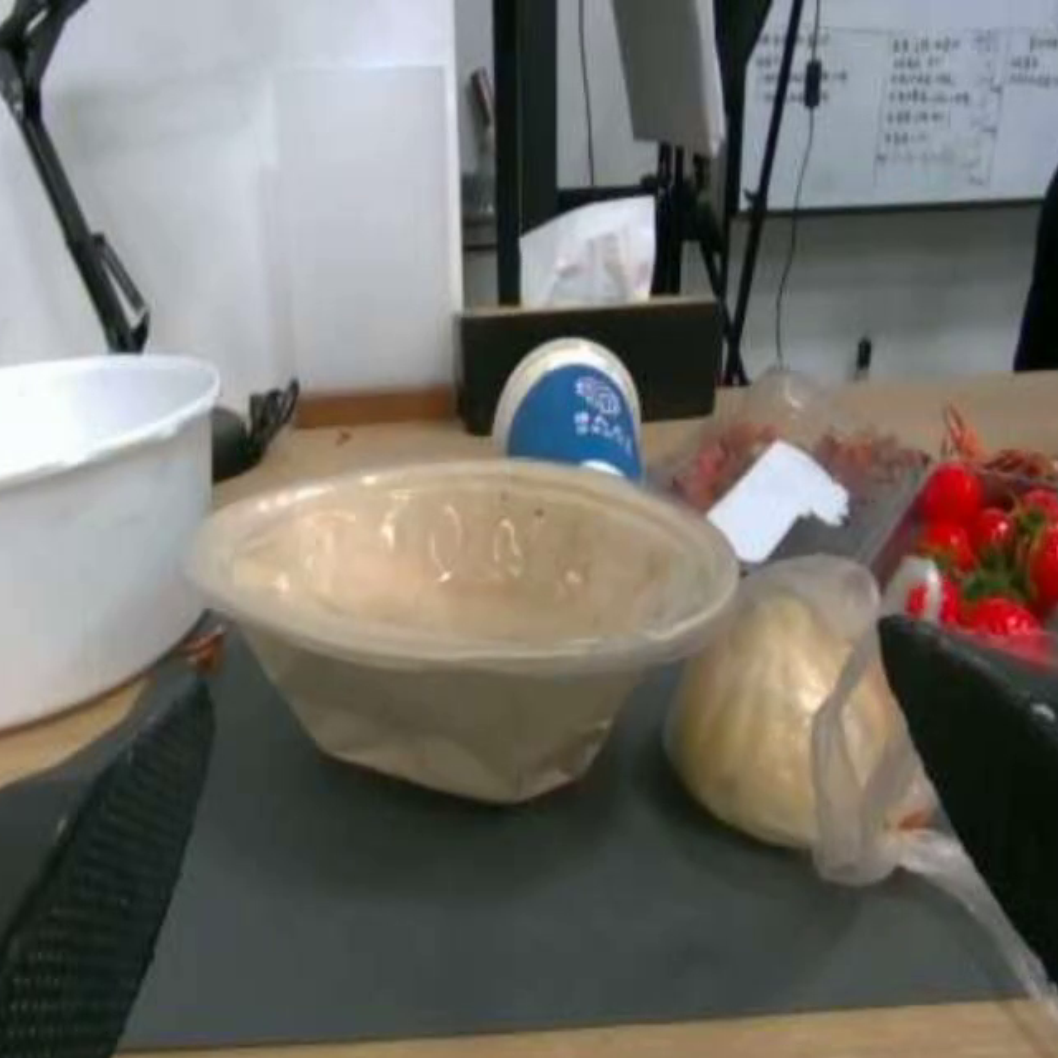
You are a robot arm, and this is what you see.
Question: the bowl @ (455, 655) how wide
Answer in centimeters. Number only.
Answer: 12.3

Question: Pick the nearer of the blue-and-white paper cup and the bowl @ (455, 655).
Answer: bowl

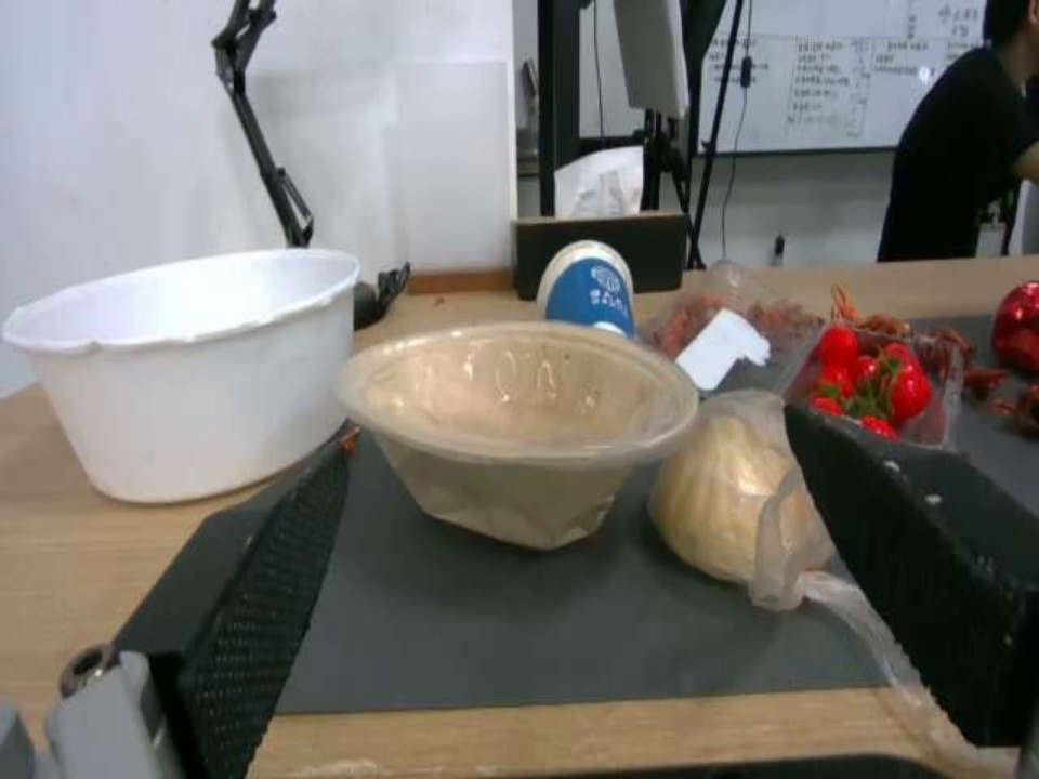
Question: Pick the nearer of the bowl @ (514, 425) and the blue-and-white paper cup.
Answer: bowl

